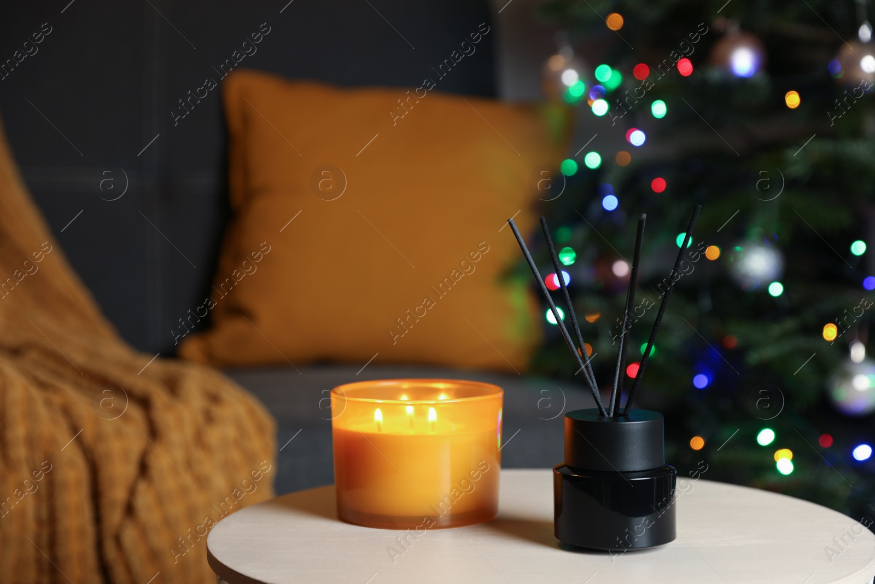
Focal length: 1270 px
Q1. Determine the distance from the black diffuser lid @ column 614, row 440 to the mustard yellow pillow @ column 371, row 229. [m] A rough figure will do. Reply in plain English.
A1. Roughly 0.9 m in a straight line.

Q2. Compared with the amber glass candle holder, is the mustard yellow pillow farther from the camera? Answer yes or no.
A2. Yes.

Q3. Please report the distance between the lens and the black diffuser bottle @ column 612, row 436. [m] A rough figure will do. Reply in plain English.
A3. 0.8 m from the camera.

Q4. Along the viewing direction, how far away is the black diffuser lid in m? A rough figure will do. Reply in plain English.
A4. Close to 0.8 m.

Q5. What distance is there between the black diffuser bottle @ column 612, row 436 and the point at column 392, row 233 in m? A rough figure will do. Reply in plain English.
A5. Looks like 0.9 m.

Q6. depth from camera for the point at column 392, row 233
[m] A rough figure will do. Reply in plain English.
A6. 1.6 m.

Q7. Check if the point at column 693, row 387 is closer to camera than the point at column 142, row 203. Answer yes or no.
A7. Yes.

